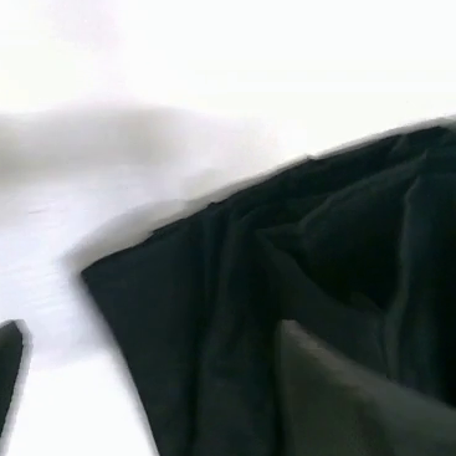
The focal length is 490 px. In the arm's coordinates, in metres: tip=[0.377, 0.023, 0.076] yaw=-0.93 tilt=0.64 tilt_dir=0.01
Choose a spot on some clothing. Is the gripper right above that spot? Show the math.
Clothing: at (367, 256)
Going straight down, the gripper lands at: (96, 265)
Gap right in the image ≈ 0.135 m
Gap up in the image ≈ -0.012 m
Image right, in the arm's axes = (cos(yaw), sin(yaw)) = (cos(-0.93), sin(-0.93)) = (0.598, -0.802)
Image up, in the arm's axes = (-sin(yaw), cos(yaw)) = (0.802, 0.598)
Move = gap right × image right + gap up × image up = 0.135 × (0.598, -0.802) + (-0.012) × (0.802, 0.598) = (0.071, -0.115) m
New position = tip + move = (0.377, 0.023) + (0.071, -0.115) = (0.448, -0.092) m
Length of the move = √(0.071² + (-0.115)²) = 0.135 m
Lined up (within 0.02 m)? 0.135 ≥ 0.02, so no
